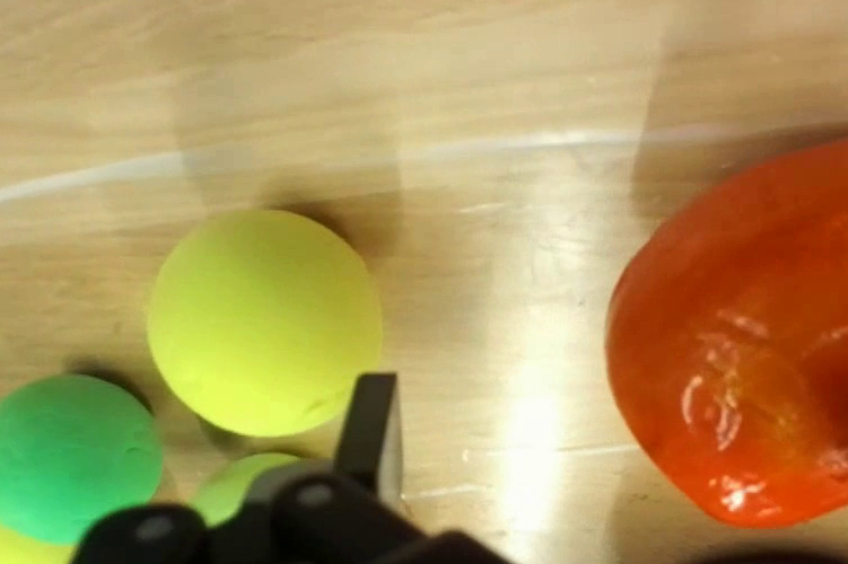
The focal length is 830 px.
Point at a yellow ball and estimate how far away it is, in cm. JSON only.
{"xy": [265, 323], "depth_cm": 20.3}
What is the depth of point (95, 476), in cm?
28.0
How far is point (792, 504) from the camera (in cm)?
17.0
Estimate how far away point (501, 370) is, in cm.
26.4
